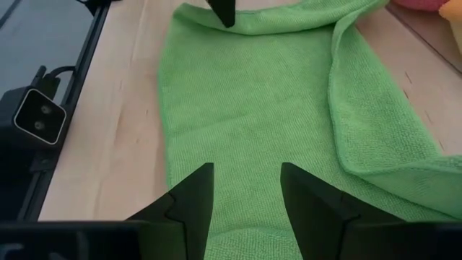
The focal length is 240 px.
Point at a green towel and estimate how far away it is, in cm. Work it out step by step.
Location: (279, 93)
Edges: (164, 134), (422, 125)
Size in the image = √((422 − 164)² + (134 − 125)²) = 258 px
Physical size ≈ 23.7 cm
Depth = focal length × physical size ÷ size in the image = 240 × 23.7 ÷ 258 = 22.0 cm
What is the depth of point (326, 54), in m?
0.264
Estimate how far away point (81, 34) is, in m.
0.340
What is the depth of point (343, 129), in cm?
21.4
